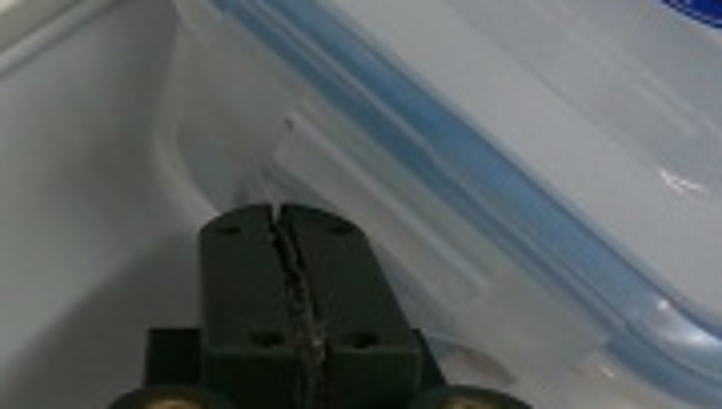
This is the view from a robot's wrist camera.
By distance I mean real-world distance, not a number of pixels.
Query: Based on this photo, what's the distance between the point at (86, 274) and the point at (603, 126)? Tell me briefly.
Result: Around 71 mm.
Query: Can you tell if the point at (110, 166) is closer to the camera than the point at (467, 14)?
Result: No
Query: Which is closer: the point at (86, 274), the point at (663, 158)? Tell me briefly.
Result: Closer: the point at (663, 158)
Query: Tell me the distance from the viewpoint to the point at (318, 26). Tell me briefly.
Result: About 97 mm from the camera.
Query: Find the distance between the point at (318, 62) and the camera. Answer in a sentence.
Result: It's roughly 98 mm from the lens.
